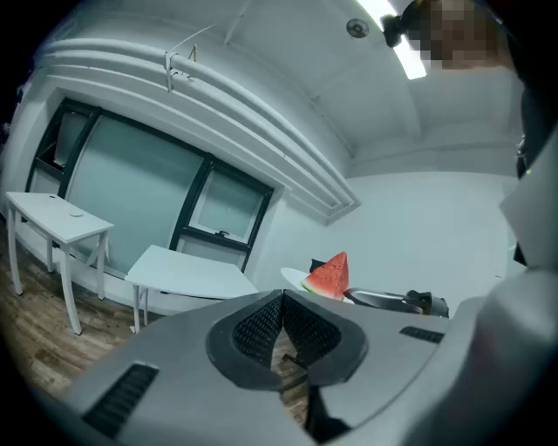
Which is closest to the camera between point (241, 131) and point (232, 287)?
It's point (232, 287).
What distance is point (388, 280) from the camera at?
It's about 1.14 m away.
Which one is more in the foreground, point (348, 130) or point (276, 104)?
Point (276, 104) is in front.
